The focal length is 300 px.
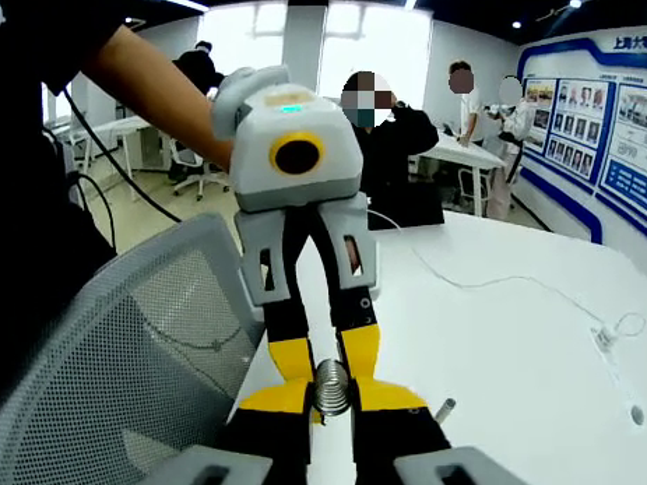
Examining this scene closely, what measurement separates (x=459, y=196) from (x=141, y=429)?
2628 millimetres

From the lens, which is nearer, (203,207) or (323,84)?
(203,207)

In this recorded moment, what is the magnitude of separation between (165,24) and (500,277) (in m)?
6.310

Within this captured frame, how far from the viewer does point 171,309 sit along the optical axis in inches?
11.06

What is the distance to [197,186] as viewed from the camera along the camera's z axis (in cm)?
298.6

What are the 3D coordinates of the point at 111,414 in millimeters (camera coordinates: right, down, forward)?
(-195, 156, 181)

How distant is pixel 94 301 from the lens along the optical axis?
7.90 inches

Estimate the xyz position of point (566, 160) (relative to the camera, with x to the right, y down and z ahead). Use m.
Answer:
(2.672, -0.914, 2.334)

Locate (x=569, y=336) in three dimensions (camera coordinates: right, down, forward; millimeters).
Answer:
(435, 168, 368)

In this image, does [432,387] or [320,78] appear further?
[320,78]

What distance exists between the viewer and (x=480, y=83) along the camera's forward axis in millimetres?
3609

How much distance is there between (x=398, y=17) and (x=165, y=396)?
16.342ft

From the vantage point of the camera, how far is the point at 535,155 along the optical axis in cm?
302.4

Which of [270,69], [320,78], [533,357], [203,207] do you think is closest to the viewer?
[270,69]

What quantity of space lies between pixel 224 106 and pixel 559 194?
3.622 meters

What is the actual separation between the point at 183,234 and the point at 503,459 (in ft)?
1.430

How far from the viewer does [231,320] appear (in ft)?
1.179

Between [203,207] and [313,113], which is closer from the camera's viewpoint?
[313,113]

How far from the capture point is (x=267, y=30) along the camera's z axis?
382.5 centimetres

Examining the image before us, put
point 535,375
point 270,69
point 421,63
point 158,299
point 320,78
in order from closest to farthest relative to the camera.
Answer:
point 270,69 < point 158,299 < point 535,375 < point 421,63 < point 320,78

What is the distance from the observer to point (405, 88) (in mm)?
3935

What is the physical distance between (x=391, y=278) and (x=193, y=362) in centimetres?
34.8

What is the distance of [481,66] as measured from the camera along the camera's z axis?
3.485 metres
